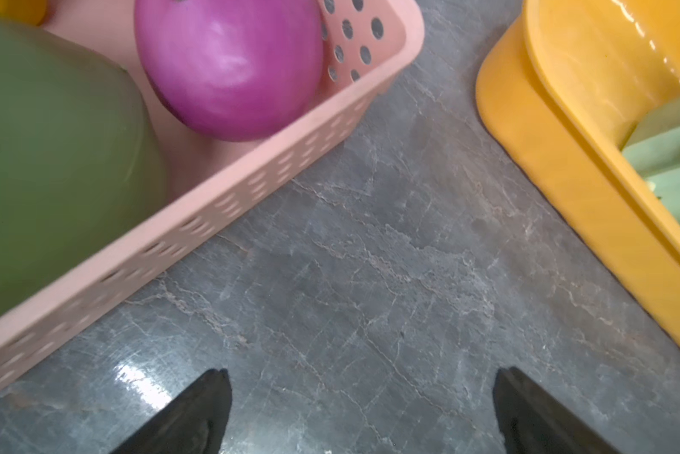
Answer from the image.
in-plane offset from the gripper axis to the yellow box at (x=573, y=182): right by 140 mm, up by 23 mm
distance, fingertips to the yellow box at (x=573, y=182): 183 mm
